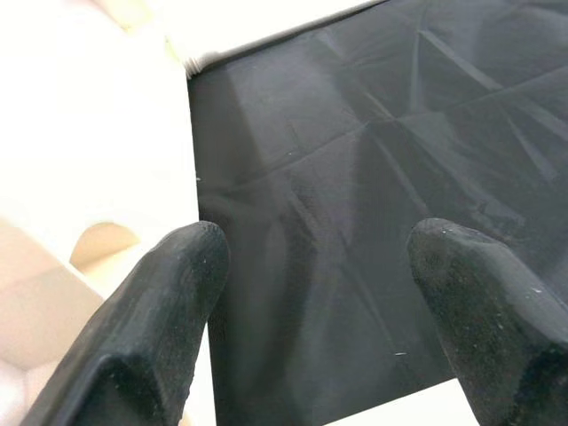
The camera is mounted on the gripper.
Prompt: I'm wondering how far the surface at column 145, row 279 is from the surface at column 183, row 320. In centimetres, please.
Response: 1.1

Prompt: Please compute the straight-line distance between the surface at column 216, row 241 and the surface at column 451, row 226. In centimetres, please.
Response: 5.7

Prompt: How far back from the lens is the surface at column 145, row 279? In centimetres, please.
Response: 6.7

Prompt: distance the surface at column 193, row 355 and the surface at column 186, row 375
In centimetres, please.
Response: 0.5

